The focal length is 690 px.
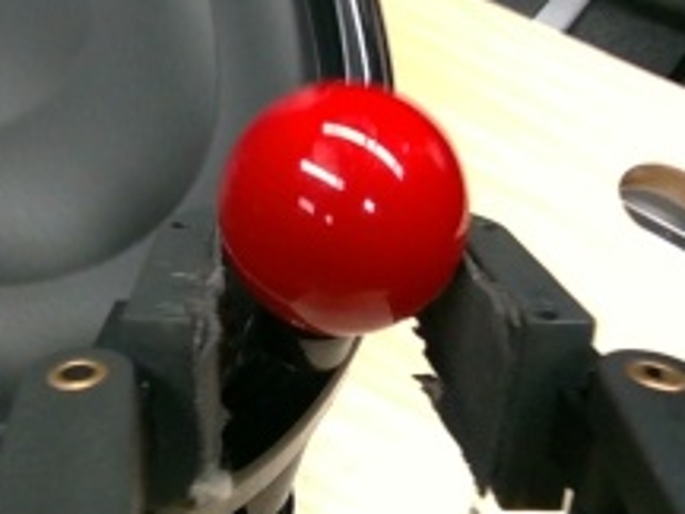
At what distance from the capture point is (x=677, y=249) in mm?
302

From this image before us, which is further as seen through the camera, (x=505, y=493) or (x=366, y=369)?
(x=366, y=369)

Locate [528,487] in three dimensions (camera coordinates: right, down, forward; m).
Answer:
(0.021, 0.026, 0.084)

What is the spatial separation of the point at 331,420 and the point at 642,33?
1.561 meters

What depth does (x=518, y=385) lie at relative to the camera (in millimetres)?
79

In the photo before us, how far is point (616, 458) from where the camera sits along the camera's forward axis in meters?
0.068

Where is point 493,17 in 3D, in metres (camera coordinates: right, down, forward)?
(0.078, -0.127, 0.367)

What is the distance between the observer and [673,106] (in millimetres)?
350

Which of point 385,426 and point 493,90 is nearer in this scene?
point 385,426

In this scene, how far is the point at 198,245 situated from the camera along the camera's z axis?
0.090 m

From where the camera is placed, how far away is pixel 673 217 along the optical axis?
12.51 inches

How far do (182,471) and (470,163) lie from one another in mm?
242

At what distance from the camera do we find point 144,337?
74 millimetres

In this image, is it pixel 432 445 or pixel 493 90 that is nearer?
pixel 432 445

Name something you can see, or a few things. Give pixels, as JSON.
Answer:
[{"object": "glossy red ball", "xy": [344, 207]}]

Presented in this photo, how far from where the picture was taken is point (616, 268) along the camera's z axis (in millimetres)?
279

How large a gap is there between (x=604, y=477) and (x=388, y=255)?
3.1cm
